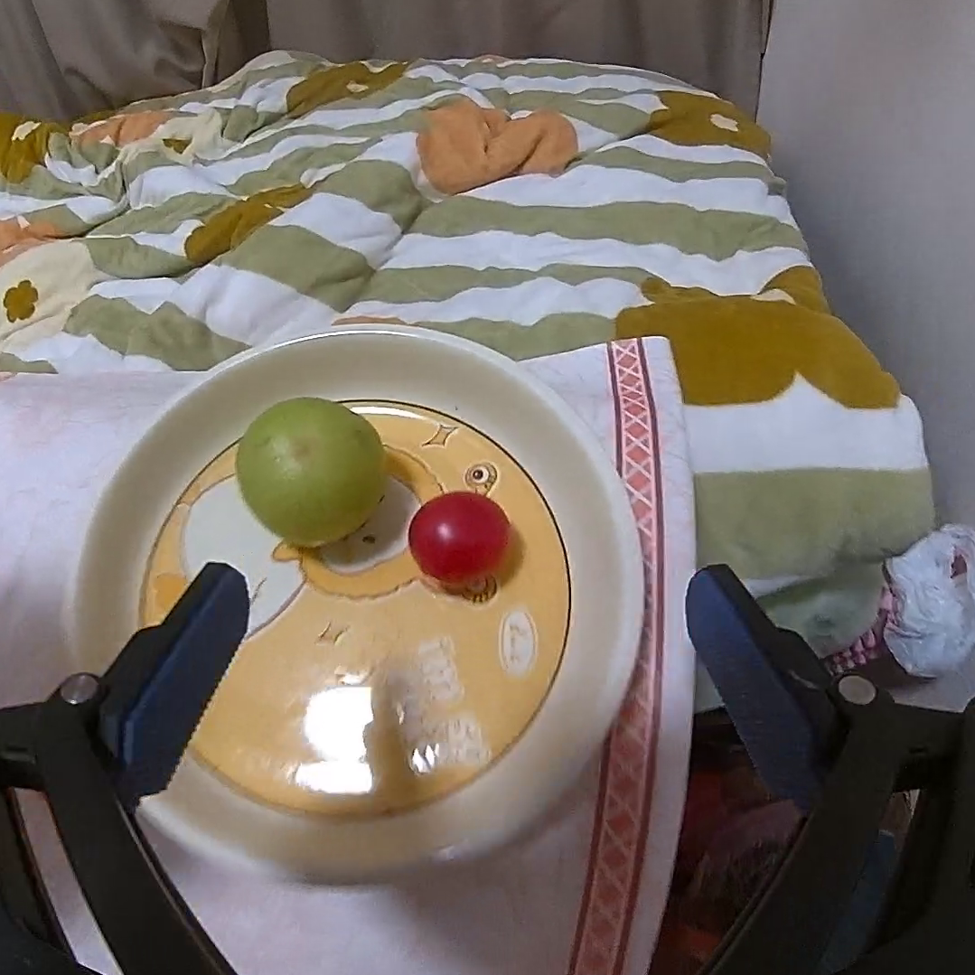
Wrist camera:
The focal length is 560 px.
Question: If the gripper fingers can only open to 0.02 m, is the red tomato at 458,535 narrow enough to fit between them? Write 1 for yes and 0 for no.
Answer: 0

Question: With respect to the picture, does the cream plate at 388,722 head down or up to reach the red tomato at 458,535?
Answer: up

